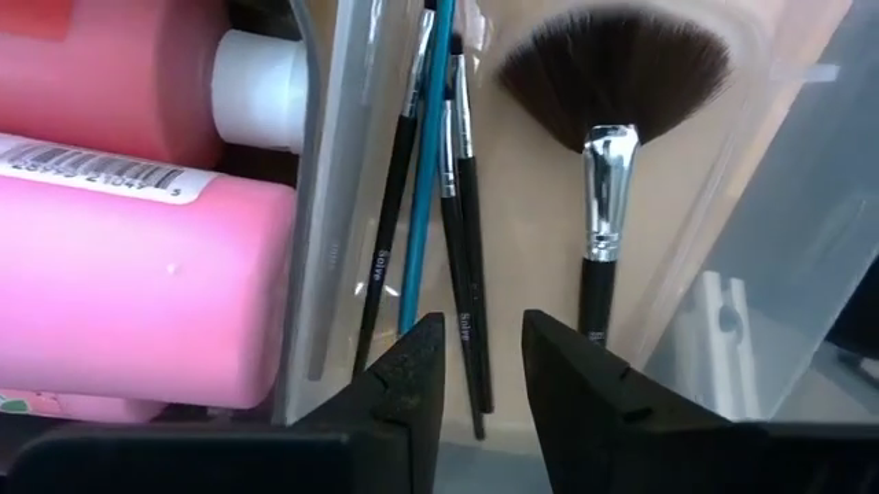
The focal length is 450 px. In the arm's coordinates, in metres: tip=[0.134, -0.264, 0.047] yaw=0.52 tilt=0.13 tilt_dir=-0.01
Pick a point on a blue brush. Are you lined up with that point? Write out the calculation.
Blue brush: at (416, 242)
Where the gripper would land: (457, 248)
Error right in the picture ≈ -0.014 m
Error up in the picture ≈ 0.002 m
Picture right, in the arm's axes = (cos(yaw), sin(yaw)) = (cos(0.52), sin(0.52)) = (0.868, 0.497)
Picture up, in the arm's axes = (-sin(yaw), cos(yaw)) = (-0.497, 0.868)
Move = error right × picture right + error up × picture up = -0.014 × (0.868, 0.497) + 0.002 × (-0.497, 0.868) = (-0.013, -0.005) m
Target = tip + move = (0.134, -0.264) + (-0.013, -0.005) = (0.121, -0.269) m
Length of the move = √((-0.013)² + (-0.005)²) = 0.014 m
Lined up (within 0.02 m)? 0.014 < 0.02, so yes
